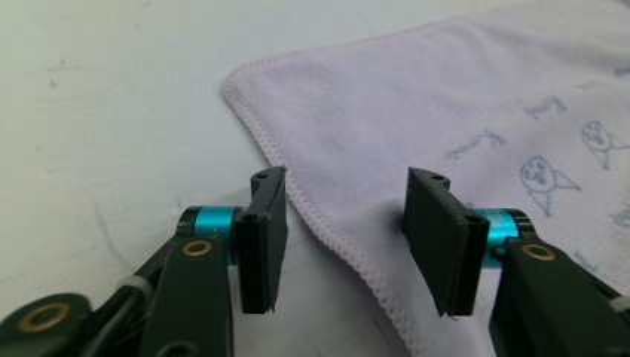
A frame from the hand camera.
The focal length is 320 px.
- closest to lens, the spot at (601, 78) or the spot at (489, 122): the spot at (489, 122)
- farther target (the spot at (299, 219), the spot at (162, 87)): the spot at (162, 87)
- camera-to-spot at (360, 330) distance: 9.7 cm
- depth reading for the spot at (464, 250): 7.0 cm
